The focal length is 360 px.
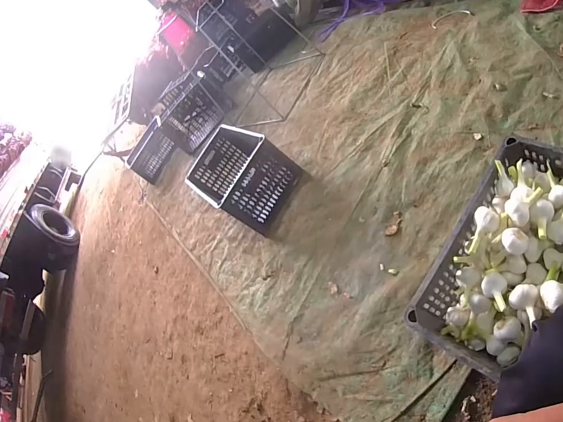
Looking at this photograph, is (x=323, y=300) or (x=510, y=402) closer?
(x=510, y=402)

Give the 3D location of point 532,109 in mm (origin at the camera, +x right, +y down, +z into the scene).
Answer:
(724, -309, 840)

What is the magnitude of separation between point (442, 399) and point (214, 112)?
7.042 feet

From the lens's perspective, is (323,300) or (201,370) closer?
(323,300)

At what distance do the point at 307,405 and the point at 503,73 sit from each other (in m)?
1.223

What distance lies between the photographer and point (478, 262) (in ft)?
1.994

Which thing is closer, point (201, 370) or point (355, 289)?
point (355, 289)

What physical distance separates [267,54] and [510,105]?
1.790m

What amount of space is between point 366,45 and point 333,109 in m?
0.450

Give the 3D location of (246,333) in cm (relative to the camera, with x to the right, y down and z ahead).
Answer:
(-14.0, 41.7, 119.0)

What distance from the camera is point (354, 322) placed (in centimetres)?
91.4

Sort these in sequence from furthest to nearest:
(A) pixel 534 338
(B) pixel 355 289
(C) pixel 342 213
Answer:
(C) pixel 342 213 > (B) pixel 355 289 > (A) pixel 534 338

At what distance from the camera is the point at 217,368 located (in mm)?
1227

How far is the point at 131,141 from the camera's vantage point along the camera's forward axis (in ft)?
12.995

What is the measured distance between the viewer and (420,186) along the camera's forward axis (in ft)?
3.192

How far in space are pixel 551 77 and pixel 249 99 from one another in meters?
1.686

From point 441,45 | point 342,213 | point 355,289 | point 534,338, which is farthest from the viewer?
point 441,45

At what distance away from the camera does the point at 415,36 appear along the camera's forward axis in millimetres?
1412

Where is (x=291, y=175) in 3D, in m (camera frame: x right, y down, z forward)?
(0.036, -0.132, 1.350)

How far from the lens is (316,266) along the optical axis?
110.2cm

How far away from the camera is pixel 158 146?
2650 mm

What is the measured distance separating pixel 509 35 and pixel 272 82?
1.372 metres

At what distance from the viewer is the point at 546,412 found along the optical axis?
23.7 cm
